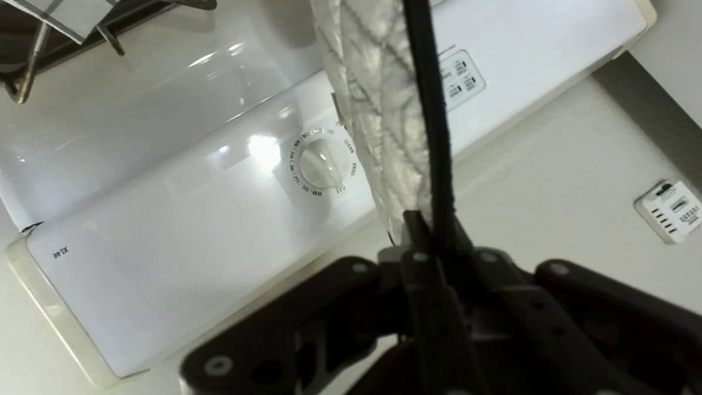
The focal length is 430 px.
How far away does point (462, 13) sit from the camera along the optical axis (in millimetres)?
483

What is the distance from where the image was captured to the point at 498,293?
0.10m

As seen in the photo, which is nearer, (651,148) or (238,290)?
(238,290)

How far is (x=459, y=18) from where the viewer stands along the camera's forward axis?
18.95 inches

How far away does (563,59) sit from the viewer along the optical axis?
1.670 feet

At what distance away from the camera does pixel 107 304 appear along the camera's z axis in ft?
1.30

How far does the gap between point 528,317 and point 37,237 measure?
43.9 centimetres

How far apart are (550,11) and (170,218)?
0.49 m

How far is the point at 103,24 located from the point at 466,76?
1.209 ft

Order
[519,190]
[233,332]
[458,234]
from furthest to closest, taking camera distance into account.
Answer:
1. [519,190]
2. [458,234]
3. [233,332]

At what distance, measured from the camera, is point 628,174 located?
686 millimetres

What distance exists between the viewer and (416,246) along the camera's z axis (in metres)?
0.14

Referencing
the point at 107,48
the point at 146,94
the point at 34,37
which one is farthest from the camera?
the point at 146,94

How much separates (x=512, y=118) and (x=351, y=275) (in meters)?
0.44

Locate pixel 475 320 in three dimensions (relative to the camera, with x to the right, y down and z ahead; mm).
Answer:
(36, 35, 124)

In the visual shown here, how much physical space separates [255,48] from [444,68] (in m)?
0.22

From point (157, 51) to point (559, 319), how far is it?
48.8cm

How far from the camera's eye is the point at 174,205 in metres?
0.42

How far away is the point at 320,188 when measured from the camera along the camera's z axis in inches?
17.26

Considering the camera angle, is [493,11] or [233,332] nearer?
[233,332]

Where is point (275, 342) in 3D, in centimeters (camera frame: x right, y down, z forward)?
(-1.6, 3.1, 9.0)

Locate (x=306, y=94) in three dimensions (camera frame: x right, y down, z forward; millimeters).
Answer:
(-46, -107, 446)

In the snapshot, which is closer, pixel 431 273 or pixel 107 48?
pixel 431 273
